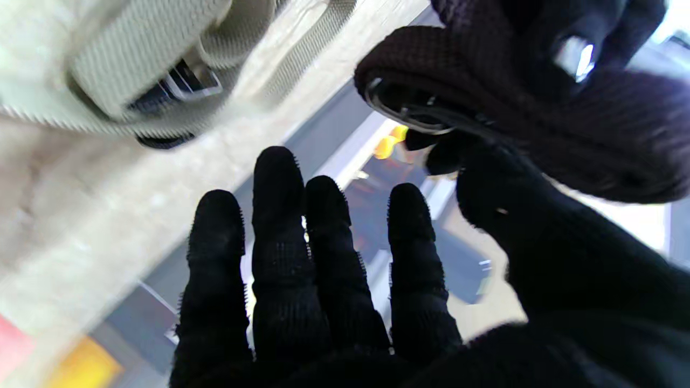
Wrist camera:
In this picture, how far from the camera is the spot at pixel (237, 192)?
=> 18.0 inches.
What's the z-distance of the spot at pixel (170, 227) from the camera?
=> 14.5 inches.
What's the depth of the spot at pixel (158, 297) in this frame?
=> 14.7 inches.
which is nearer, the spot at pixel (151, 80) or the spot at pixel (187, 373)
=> The spot at pixel (187, 373).
